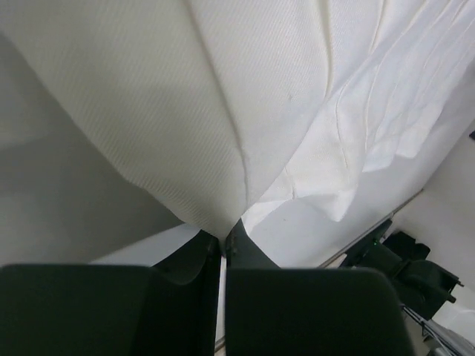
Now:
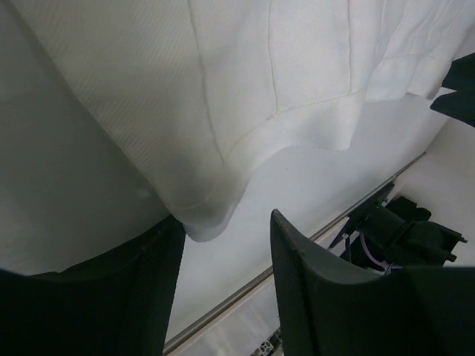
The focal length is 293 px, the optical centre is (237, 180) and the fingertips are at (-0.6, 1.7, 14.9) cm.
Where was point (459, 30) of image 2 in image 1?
[438, 103]
